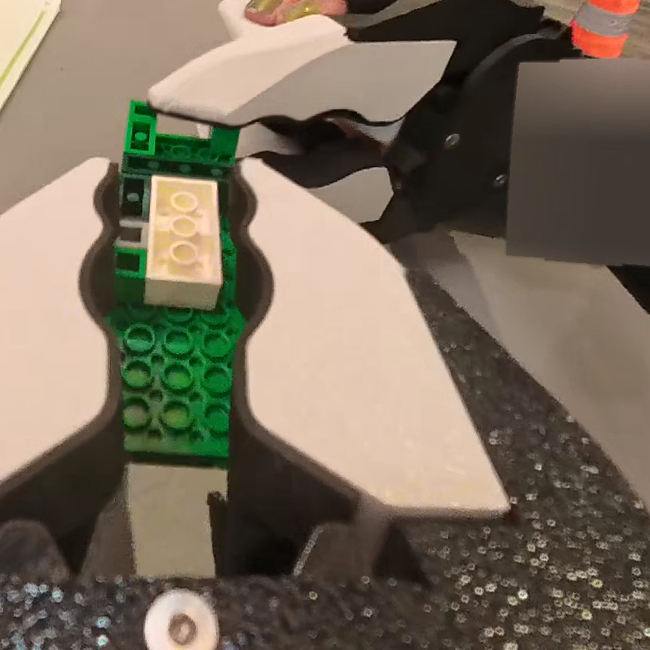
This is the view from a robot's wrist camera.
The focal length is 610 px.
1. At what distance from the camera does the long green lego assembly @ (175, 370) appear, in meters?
0.124 m
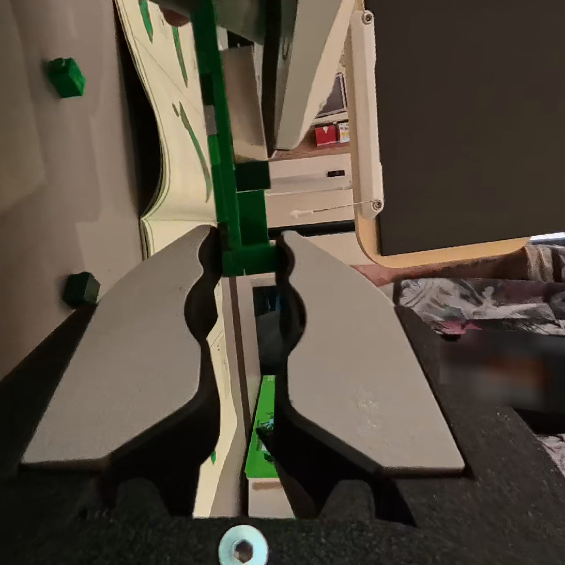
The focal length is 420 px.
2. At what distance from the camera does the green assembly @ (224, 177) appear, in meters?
0.115 m
